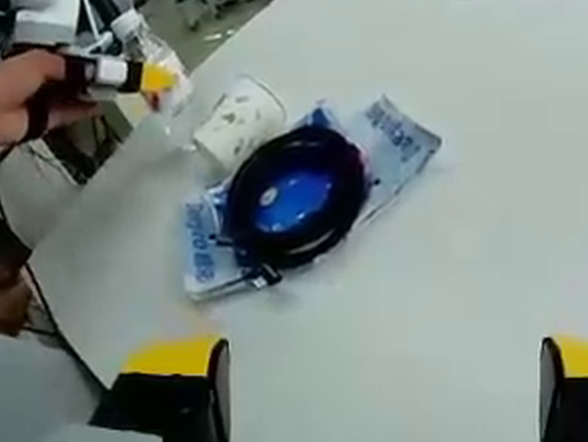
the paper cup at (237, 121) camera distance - 15 in.
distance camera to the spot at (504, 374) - 7 in.
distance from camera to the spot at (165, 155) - 21 in.
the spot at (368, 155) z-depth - 13 in.
